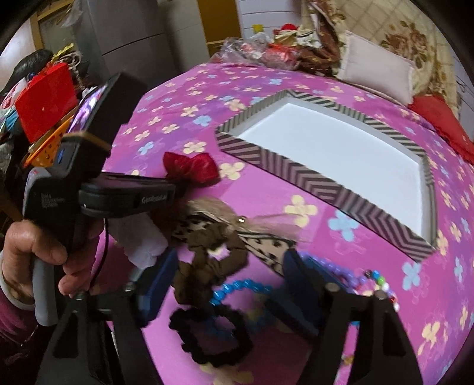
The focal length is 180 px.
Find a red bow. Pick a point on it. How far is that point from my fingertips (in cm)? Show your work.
Where the fingertips would meet: pixel (230, 252), depth: about 12.9 cm
Red bow: pixel (200, 169), depth: about 22.1 cm
Ahead = object depth - fingertip depth = 22.1 - 12.9 = 9.2 cm
Right of the fingertips: about -3.6 cm
Down from the fingertips: about -7.8 cm
Distance = sqrt(ahead^2 + right^2 + down^2) = sqrt(9.2^2 + (-3.6)^2 + (-7.8)^2) = 12.6 cm
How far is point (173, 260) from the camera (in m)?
0.100
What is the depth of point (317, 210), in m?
0.186
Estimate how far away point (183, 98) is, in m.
0.473
